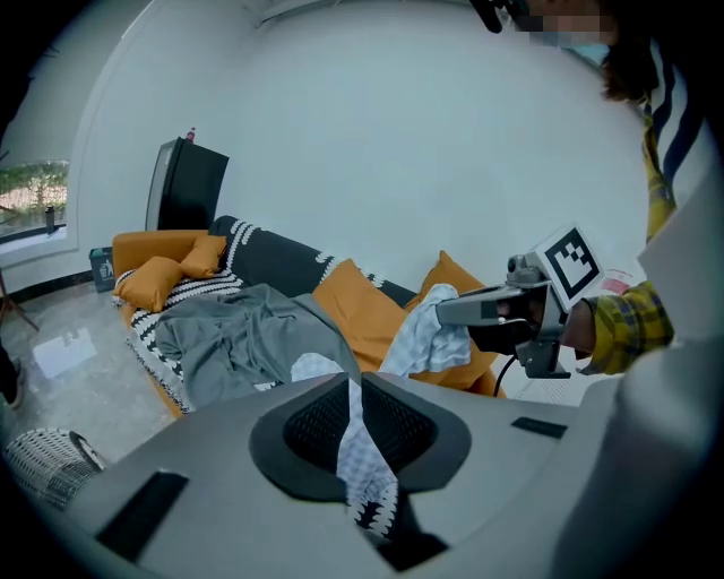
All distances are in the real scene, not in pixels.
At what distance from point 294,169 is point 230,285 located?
2.166 ft

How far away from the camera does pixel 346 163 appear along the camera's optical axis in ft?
2.133

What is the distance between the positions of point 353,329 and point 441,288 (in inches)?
11.95

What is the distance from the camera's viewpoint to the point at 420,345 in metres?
0.194

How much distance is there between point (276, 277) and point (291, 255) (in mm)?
127

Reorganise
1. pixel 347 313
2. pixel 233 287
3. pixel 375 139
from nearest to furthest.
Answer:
pixel 347 313
pixel 375 139
pixel 233 287

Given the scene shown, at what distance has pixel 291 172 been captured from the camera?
2.392ft

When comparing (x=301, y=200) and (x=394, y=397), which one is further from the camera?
(x=301, y=200)

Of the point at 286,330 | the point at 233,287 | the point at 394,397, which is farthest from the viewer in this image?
the point at 233,287

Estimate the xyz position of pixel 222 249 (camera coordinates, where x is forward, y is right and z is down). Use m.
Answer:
(0.780, -0.736, -0.229)

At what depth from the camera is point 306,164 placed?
2.299 feet

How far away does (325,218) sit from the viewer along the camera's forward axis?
0.735 meters

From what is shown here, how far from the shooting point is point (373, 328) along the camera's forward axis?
0.444 meters

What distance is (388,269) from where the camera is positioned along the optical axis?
0.705 meters

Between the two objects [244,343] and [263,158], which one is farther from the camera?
[263,158]

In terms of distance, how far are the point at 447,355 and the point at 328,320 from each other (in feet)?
1.106

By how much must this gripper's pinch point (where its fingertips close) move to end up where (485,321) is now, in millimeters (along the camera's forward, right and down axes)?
(42, 126, -21)

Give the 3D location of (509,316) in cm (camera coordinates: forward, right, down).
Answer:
(14.0, 15.6, 2.6)

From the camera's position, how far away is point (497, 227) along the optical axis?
0.536 m

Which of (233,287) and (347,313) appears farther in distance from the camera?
(233,287)

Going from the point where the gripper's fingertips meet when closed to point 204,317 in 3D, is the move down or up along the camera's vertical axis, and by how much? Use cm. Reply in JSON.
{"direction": "down", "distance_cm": 3.1}

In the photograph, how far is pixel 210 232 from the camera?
0.818 meters

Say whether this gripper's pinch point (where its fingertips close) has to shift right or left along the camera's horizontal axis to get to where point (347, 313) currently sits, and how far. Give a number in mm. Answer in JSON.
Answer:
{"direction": "left", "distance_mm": 36}

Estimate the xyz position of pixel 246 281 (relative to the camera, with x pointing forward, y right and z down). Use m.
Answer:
(0.794, -0.574, -0.053)

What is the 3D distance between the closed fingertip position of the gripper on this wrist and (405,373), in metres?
0.121

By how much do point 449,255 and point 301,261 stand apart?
62.3cm

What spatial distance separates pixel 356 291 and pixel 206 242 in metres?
0.843
